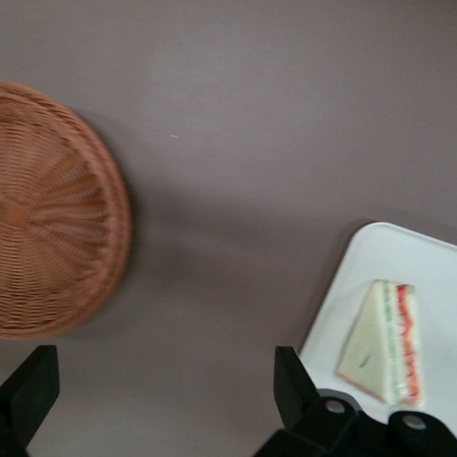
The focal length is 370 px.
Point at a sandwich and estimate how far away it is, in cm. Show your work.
Position in the image: (384, 342)
Edges: (378, 280), (378, 400)
Apparent size = 400 - 280 = 120 px
Real size: about 14.0 cm
Depth = focal length * real size / apparent size = 370 * 14.0 / 120 = 43.2 cm
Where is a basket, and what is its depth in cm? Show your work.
Position in the image: (4, 210)
Edges: (10, 84), (10, 337)
Apparent size = 337 - 84 = 253 px
Real size: about 28.8 cm
Depth = focal length * real size / apparent size = 370 * 28.8 / 253 = 42.1 cm
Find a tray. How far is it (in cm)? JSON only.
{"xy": [450, 277], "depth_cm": 45.6}
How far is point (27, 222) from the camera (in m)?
0.451
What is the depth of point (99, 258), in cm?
44.7
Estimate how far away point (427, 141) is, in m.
0.421
